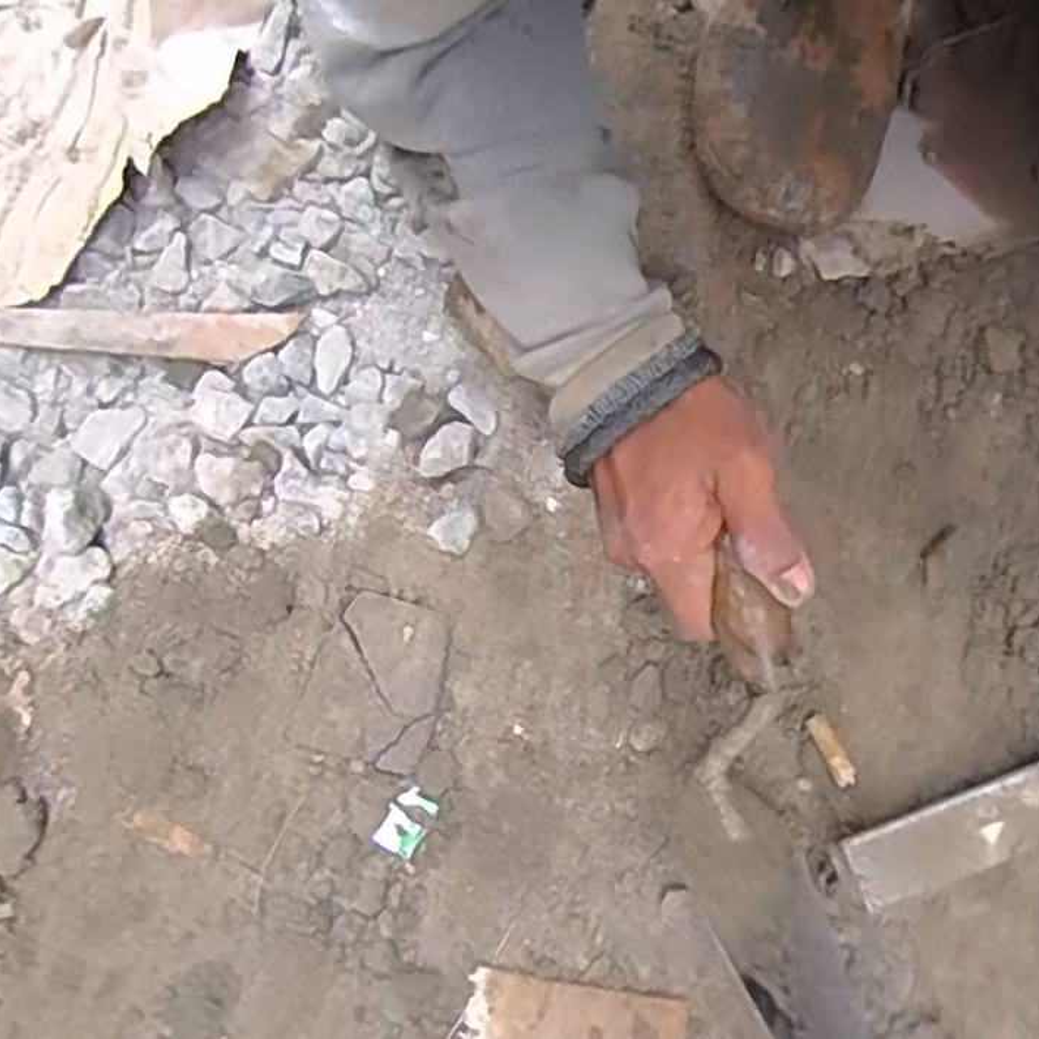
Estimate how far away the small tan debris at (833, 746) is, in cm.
43.8
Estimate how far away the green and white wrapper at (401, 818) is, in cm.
45.0
